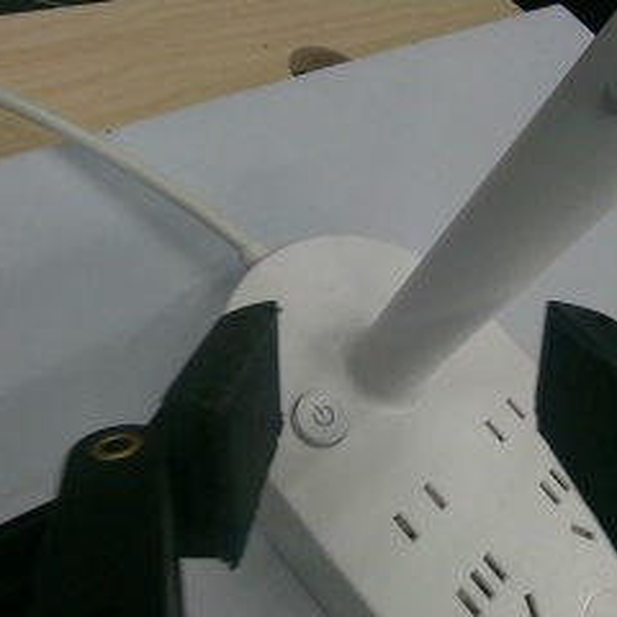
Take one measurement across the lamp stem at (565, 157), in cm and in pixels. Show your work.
Real span ≈ 2.1 cm
Endpoints: (530, 118), (611, 208)
Apparent span = √((611 - 530)² + (208 - 118)²) = 121 px
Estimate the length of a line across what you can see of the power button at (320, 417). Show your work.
Real span ≈ 1.5 cm
Endpoints: (320, 389), (320, 446)
Apparent span = 446 - 389 = 57 px
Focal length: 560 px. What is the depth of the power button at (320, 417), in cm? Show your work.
Depth = focal length · real span / apparent span = 560 · 1.5 / 57 = 14.7 cm
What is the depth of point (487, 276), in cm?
11.7
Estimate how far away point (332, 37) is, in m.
0.34
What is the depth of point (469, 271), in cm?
11.9
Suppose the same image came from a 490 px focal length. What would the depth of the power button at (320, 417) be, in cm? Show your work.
Depth = focal length · real span / apparent span = 490 · 1.5 / 57 = 12.9 cm
